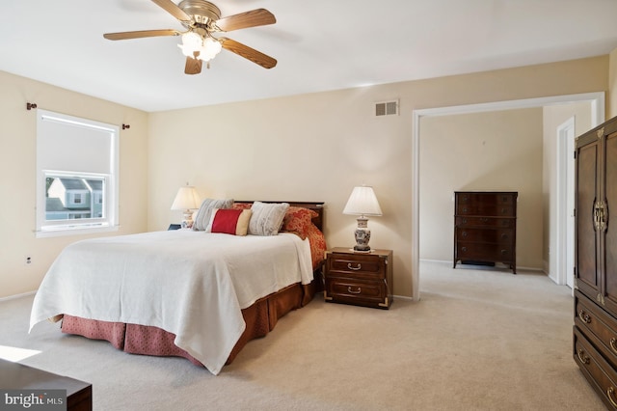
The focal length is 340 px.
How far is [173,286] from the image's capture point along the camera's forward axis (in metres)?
2.33

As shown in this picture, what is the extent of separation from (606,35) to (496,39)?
88 centimetres

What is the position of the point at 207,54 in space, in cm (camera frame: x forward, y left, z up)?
(240, 71, 107)

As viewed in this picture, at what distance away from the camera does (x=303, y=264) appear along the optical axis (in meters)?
3.53

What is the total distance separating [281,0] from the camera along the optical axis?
237 centimetres

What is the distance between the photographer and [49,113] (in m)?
4.16

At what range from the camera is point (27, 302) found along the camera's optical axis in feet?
12.1

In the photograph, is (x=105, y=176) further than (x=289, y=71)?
Yes

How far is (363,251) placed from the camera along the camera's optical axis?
3732 millimetres

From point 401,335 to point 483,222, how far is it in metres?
3.47

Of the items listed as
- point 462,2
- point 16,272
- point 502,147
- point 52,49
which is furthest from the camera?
point 502,147

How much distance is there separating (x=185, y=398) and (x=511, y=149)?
5.99 meters

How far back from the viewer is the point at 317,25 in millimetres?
2701

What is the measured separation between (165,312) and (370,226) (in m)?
2.54

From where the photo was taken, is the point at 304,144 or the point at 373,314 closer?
the point at 373,314

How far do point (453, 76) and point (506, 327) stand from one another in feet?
8.58

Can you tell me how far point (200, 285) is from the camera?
2.27m

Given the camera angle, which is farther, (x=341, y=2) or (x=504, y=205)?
(x=504, y=205)

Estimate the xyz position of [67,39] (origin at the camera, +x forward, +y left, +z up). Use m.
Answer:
(2.96, 2.11, 1.45)

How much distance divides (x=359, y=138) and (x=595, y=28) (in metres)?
2.28

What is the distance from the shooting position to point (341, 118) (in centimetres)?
422

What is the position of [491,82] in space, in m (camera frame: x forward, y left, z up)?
(3.59, -1.94, 1.30)

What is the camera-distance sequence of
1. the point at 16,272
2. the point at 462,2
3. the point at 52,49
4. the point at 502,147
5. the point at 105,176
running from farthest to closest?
the point at 502,147 > the point at 105,176 > the point at 16,272 > the point at 52,49 > the point at 462,2
